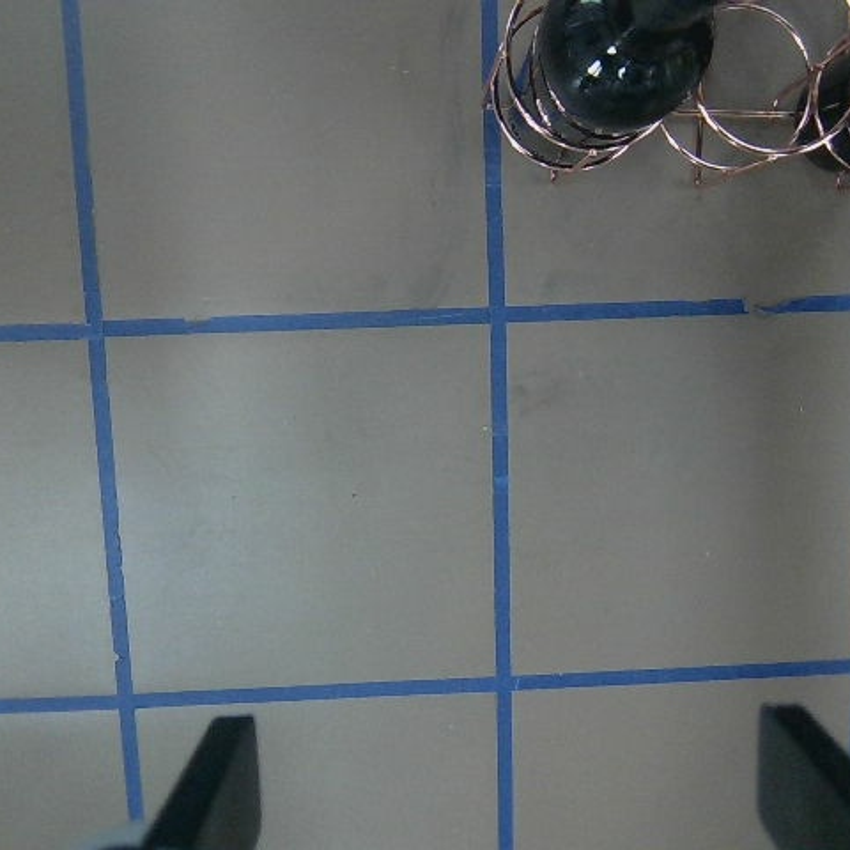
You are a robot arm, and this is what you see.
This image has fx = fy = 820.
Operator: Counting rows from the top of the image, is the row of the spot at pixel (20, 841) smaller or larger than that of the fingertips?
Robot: larger
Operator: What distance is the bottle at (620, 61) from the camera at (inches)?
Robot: 12.4 in
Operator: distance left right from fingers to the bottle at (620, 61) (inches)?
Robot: right 2.2 in
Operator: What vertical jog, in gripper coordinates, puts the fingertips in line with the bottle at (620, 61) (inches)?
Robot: up 7.3 in
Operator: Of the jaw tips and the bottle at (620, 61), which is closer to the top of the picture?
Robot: the bottle at (620, 61)
